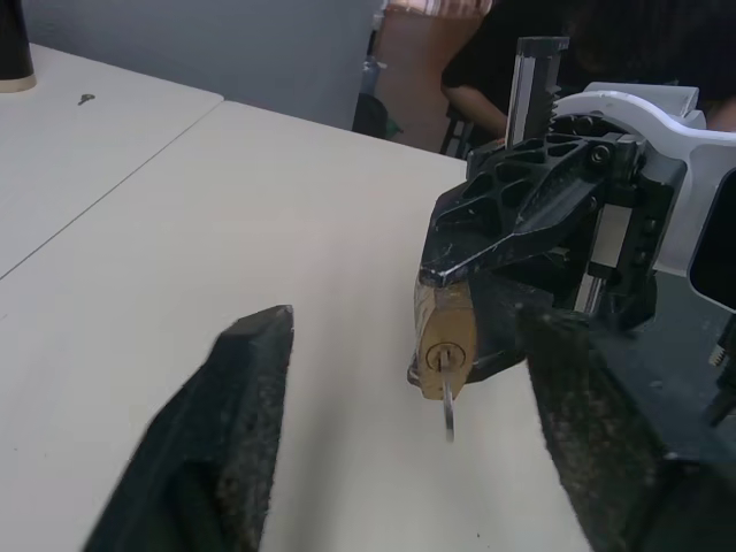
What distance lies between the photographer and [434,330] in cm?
9.3

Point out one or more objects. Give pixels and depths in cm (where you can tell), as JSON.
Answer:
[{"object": "key", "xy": [447, 403]}, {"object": "brass padlock", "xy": [443, 332], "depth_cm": 9.4}]

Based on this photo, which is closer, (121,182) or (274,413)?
(274,413)

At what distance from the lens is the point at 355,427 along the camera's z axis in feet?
0.820

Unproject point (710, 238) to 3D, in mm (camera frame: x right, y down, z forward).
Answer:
(99, -11, 130)

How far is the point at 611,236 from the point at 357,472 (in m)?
0.167

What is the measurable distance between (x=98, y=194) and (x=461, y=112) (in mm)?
869

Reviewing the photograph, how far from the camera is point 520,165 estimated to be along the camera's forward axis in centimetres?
11.3

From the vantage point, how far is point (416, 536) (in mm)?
212

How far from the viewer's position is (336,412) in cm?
25.4

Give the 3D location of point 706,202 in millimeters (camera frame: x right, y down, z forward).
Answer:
(97, -22, 129)

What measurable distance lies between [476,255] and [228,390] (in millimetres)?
54

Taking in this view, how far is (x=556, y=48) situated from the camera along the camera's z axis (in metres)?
0.144

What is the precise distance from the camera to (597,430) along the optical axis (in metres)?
0.070

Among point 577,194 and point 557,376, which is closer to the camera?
point 557,376

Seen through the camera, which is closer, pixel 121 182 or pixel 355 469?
pixel 355 469

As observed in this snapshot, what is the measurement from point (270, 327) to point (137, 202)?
0.322m

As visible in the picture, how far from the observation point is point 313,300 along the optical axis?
0.319 m
